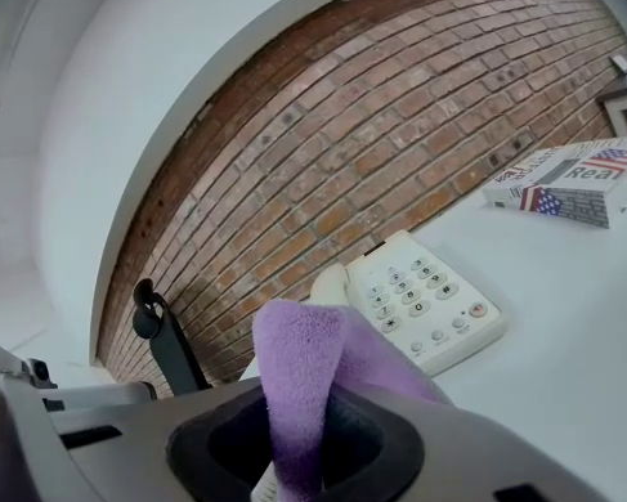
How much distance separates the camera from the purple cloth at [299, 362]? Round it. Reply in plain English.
The purple cloth at [299, 362] lies at roughly 0.07 m from the camera.
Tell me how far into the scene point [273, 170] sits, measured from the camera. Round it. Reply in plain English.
From the lens, point [273, 170] is about 0.53 m away.
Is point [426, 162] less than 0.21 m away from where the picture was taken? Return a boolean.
False
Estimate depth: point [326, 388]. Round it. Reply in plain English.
In this image, the depth of point [326, 388] is roughly 0.07 m.
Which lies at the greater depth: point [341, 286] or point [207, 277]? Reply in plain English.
Seen from the camera, of point [341, 286] and point [207, 277] the further one is point [207, 277].
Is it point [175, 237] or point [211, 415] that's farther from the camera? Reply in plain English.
Measured from the camera, the farther of point [175, 237] and point [211, 415] is point [175, 237].
